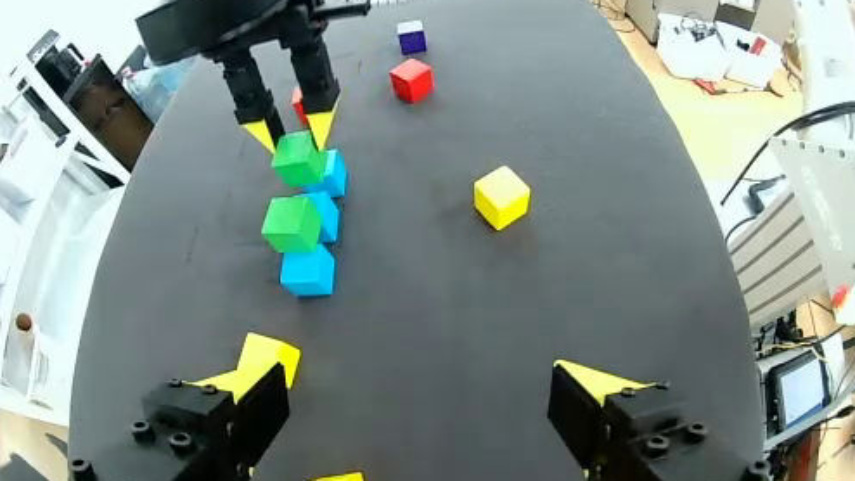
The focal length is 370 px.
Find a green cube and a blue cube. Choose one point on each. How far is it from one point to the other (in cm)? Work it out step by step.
Green cube: at (289, 229), depth ≈ 23.3 cm
Blue cube: at (305, 272), depth ≈ 24.8 cm
Gap in the image plane ≈ 3.1 cm
Depth gap = 24.8 - 23.3 = 1.5 cm
Straight-line distance = √(gap in the image plane² + depth gap²) = √(3.1² + 1.5²) = 3.4 cm
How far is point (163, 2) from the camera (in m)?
0.102
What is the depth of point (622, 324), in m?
0.223
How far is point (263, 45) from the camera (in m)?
0.495
